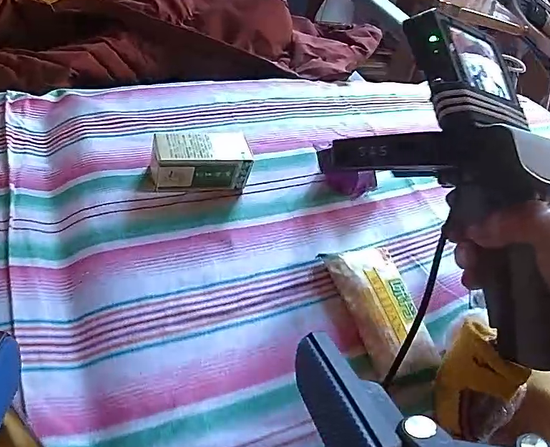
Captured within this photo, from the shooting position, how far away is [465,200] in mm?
231

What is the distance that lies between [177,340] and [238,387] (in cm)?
4.5

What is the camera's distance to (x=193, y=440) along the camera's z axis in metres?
0.211

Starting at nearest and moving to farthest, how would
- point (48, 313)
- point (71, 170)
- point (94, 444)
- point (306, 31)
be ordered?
point (94, 444) → point (48, 313) → point (71, 170) → point (306, 31)

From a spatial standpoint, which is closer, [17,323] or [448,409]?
[17,323]

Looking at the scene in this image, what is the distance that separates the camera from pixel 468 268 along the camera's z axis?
10.15 inches

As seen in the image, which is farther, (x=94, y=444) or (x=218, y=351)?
(x=218, y=351)

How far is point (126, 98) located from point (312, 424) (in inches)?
12.18

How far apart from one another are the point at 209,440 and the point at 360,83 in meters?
0.440

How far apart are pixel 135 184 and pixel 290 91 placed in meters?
0.218

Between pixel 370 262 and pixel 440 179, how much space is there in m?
0.087

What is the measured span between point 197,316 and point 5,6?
438 mm

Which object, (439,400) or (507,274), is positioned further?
(439,400)

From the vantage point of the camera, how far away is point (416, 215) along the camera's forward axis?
390mm

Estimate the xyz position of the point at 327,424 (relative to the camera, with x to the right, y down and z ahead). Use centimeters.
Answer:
(1.5, 4.8, 10.0)

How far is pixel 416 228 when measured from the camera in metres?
0.378

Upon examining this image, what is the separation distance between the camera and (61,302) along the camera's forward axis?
244mm

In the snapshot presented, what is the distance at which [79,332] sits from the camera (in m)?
0.235

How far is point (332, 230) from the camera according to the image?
13.50 inches

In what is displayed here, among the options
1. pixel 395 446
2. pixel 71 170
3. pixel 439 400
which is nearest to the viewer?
pixel 395 446

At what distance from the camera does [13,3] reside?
1.344 feet

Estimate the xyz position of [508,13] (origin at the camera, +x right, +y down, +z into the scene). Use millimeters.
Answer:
(804, -642, 1163)

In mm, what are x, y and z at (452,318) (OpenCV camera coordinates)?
(145, 74, 327)
